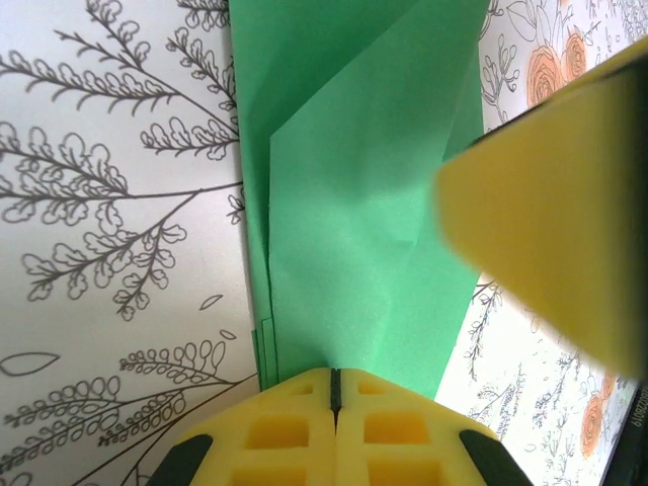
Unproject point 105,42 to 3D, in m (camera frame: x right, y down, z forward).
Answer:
(-0.036, -0.032, 0.063)

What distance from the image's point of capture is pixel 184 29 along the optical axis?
0.232ft

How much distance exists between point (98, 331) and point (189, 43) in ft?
0.174

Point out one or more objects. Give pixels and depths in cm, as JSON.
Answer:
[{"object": "floral cloth", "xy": [122, 203], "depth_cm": 6.6}, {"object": "green paper", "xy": [349, 203], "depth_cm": 9.2}]

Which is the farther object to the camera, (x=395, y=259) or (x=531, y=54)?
(x=531, y=54)

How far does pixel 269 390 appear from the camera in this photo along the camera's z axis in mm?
79

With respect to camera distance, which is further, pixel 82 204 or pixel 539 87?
pixel 539 87

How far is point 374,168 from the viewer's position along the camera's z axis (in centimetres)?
9.7

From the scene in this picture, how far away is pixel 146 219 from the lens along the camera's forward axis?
6.8 centimetres

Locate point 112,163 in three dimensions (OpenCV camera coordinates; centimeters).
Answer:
(-3.5, -1.3, 6.4)

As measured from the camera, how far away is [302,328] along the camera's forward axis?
0.089 m

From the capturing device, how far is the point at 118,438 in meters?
0.067

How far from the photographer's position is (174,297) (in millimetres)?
72

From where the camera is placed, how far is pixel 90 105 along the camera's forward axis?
62 millimetres

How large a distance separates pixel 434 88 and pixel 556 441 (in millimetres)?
193

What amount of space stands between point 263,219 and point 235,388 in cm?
3.5

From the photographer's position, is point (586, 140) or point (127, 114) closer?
point (586, 140)
